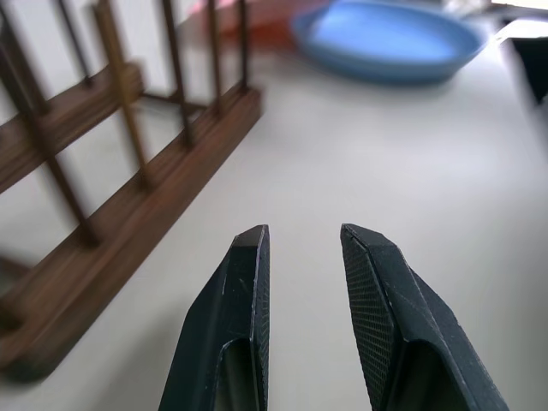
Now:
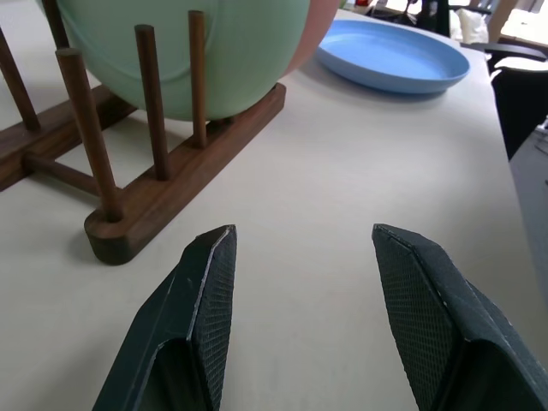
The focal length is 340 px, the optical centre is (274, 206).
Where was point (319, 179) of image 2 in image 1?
[310, 203]
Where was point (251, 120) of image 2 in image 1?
[221, 135]
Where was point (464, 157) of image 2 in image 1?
[487, 155]
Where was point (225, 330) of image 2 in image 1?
on the gripper
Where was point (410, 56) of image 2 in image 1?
[409, 35]
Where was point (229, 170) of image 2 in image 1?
[196, 203]
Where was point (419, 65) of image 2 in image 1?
[420, 45]
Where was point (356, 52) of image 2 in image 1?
[347, 37]
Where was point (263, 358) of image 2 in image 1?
out of view
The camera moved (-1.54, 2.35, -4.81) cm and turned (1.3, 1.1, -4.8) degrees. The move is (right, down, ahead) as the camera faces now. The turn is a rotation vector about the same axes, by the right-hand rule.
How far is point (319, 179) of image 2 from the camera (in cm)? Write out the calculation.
Match in image 1: (310, 203)
Lens distortion: small
Without the rotation = (310, 203) rotated by (-1.3, -1.1, 4.8) degrees = (303, 213)
Parallax in y = 213 - 179 = 34 px
Pixels from centre = 213 - 206 = 7 px
Depth = (focal length · move down - pixels from centre · move ahead) / parallax = (340 · 2.35 - 7 · (-4.81)) / 34 = (799 - (-33.67)) / 34 = 832.67 / 34 = 24.5 cm
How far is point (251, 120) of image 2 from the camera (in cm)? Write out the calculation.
Match in image 1: (221, 135)
Lens distortion: small
Without the rotation = (221, 135) rotated by (-1.3, -1.1, 4.8) degrees = (220, 138)
Parallax in x = 220 - 251 = -31 px
Pixels from centre = 220 - 274 = -54 px
Depth = (focal length · move right - pixels from centre · move ahead) / parallax = (340 · (-1.54) - (-54) · (-4.81)) / (-31) = (-523.6 - 259.74) / (-31) = -783.34 / (-31) = 25.3 cm
